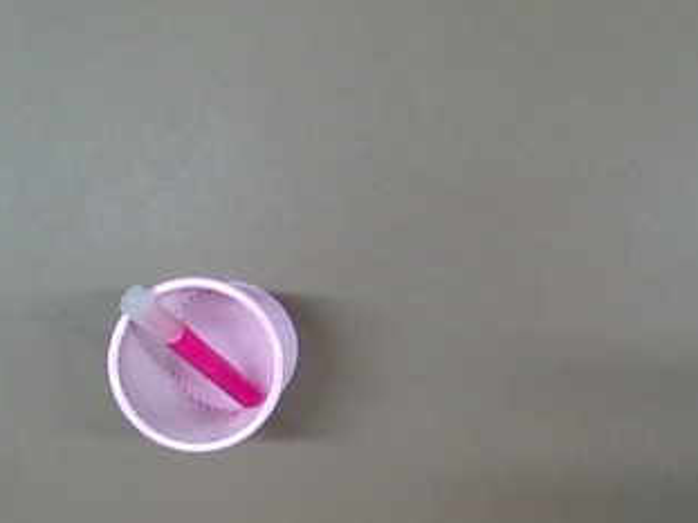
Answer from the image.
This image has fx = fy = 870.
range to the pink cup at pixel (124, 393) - 459 millimeters
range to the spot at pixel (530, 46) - 543 millimeters
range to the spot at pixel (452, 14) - 546 millimeters
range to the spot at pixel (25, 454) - 554 millimeters
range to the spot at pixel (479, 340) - 541 millimeters
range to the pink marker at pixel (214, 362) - 490 millimeters
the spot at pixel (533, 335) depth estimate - 540 millimeters
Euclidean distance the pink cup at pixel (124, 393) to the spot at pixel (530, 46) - 315 millimeters
